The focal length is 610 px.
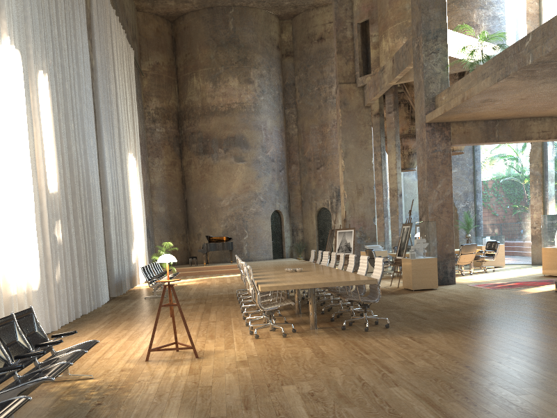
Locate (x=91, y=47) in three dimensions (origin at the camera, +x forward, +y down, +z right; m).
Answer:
(16.42, -4.13, -4.85)

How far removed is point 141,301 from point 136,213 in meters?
6.25

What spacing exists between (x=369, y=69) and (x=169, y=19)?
10.8 m

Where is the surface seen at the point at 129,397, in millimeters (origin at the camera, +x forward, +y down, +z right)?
(5531, 1758, -1397)

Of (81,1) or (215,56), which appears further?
(215,56)

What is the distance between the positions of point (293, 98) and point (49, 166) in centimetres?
2068

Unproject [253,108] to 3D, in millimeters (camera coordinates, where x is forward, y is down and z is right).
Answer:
(28180, -4421, -1131)

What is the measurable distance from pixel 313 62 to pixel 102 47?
13.9 metres

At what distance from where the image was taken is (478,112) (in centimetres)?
1387

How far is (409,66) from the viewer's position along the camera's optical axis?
17.0 metres

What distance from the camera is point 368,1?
2134 centimetres

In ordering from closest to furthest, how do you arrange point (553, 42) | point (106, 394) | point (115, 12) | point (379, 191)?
point (106, 394) → point (553, 42) → point (115, 12) → point (379, 191)

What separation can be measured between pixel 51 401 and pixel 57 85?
24.9ft

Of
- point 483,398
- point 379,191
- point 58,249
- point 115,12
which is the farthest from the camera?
point 379,191

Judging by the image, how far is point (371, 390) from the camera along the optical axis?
5.32 meters

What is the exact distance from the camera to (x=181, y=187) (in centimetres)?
2908

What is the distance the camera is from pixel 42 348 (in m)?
6.14

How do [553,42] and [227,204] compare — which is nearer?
[553,42]

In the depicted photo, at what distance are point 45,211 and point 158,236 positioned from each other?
58.5 ft

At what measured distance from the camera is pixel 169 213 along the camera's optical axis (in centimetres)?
2817

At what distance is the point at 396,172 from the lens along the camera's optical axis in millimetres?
20944

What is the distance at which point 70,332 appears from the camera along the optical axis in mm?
6423

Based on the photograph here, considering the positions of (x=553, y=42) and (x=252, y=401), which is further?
(x=553, y=42)
